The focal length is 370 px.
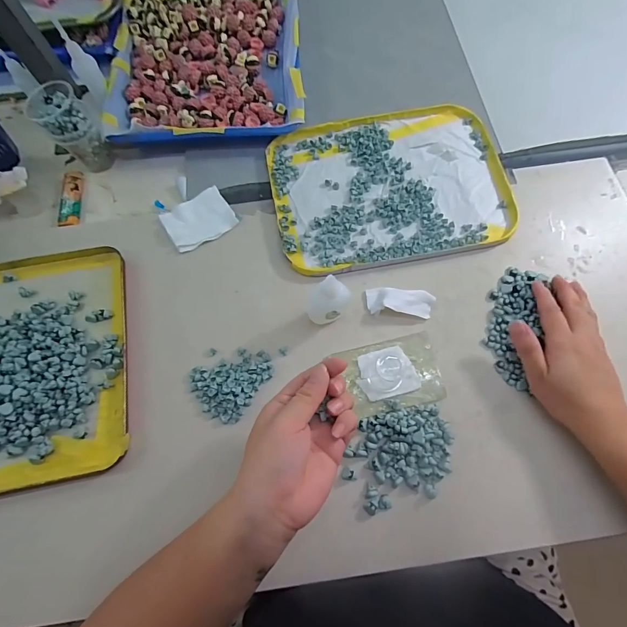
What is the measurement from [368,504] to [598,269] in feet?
1.172

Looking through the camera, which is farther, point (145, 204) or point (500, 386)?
point (145, 204)

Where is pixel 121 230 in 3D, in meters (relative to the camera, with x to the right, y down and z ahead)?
(-0.228, -0.098, 0.438)

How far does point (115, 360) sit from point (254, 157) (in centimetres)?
29.3

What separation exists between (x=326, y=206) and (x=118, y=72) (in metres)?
0.340

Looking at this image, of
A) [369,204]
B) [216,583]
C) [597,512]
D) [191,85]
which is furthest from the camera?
[191,85]

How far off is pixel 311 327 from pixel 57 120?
36.9 cm

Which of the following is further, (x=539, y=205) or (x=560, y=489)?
(x=539, y=205)

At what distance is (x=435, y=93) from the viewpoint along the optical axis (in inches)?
19.58

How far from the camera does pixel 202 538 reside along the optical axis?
0.850ft

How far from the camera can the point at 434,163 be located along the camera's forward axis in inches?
17.99

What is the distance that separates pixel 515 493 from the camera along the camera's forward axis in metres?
0.334

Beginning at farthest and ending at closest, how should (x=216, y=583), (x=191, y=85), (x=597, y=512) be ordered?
(x=191, y=85), (x=597, y=512), (x=216, y=583)

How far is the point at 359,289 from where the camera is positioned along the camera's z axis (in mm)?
408

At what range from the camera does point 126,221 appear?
1.468 ft

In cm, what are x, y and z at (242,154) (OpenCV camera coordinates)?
(-9.1, -20.3, 47.1)

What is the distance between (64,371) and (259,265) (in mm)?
227

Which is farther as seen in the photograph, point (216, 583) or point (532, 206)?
point (532, 206)

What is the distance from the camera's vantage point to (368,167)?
457mm

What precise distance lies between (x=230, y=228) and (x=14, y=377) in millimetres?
265

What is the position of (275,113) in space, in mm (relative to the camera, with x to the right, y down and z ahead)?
(-49, -261, 481)

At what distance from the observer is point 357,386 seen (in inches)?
14.43

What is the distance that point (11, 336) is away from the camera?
15.46 inches
